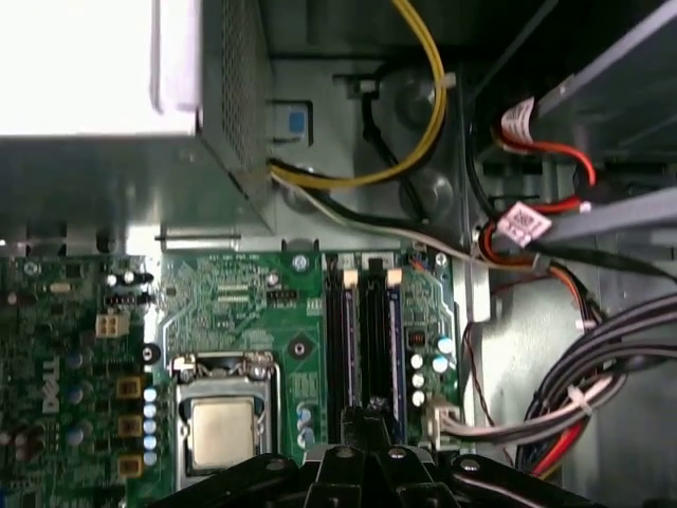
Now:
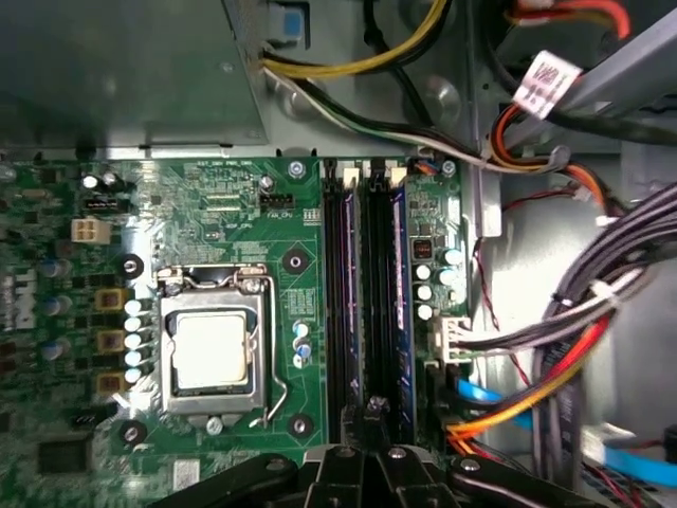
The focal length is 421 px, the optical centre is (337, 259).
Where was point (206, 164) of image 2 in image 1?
[217, 258]
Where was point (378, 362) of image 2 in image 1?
hidden
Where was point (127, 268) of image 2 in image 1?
[145, 355]
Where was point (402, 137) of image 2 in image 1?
[399, 232]
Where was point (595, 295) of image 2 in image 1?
[570, 401]
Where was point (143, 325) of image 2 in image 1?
[159, 409]
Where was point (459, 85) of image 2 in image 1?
[452, 178]
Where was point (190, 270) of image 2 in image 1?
[203, 358]
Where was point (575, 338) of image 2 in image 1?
[553, 440]
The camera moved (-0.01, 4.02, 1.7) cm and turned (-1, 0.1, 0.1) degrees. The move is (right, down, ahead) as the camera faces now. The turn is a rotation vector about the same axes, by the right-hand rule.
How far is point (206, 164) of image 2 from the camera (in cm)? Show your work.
Match in image 1: (217, 258)
Lens distortion: small
With the camera's turn undone = (217, 258) rotated by (1, -0.1, -0.1) degrees = (216, 251)
Parallax in y = 251 − 164 = 87 px
Pixels from centre = 251 − 259 = -8 px
Depth = (focal length × move down − pixels from centre × move ahead) ÷ parallax = (421 × 4.02 − (-8) × 1.7) ÷ 87 = (1692.42 − (-13.6)) ÷ 87 = 1706.02 ÷ 87 = 19.6 cm
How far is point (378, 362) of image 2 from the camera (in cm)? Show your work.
Match in image 1: hidden, so can't triangulate
Depth by eye ≈ 19.2 cm
